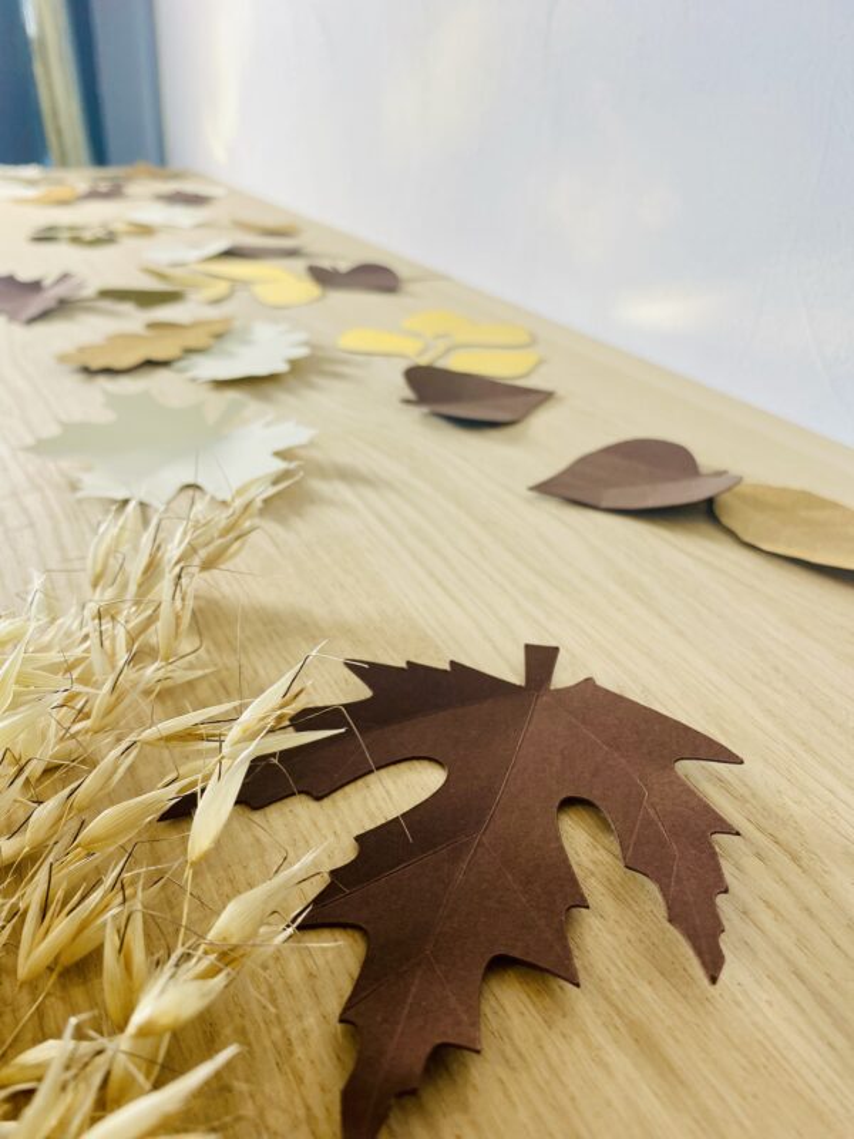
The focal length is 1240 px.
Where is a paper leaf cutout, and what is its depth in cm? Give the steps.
Pixel: (172, 447)
Endpoints: (33, 450), (309, 439)
Span in the image = sqrt((309 - 33)^2 + (450 - 439)^2) = 276 px
True span ≈ 10.0 cm
Distance = focal length * true span / span in the image = 1240 * 10.0 / 276 = 44.9 cm
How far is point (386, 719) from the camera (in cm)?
32.1
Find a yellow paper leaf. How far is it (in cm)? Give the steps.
Pixel: (147, 346)
Endpoints: (63, 362), (229, 326)
Span in the image = sqrt((229 - 63)^2 + (362 - 326)^2) = 170 px
True span ≈ 7.4 cm
Distance = focal length * true span / span in the image = 1240 * 7.4 / 170 = 54.0 cm
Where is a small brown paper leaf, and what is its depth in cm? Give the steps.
Pixel: (636, 477)
Endpoints: (531, 487), (737, 476)
Span in the image = sqrt((737 - 531)^2 + (487 - 476)^2) = 206 px
True span ≈ 7.4 cm
Distance = focal length * true span / span in the image = 1240 * 7.4 / 206 = 44.5 cm
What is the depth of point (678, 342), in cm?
55.2
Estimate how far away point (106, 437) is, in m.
0.451
